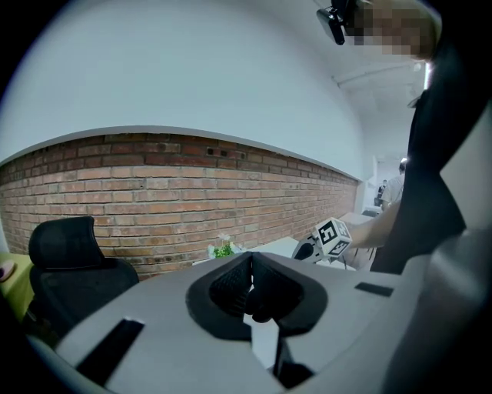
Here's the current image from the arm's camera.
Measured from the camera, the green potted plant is 21 in away.
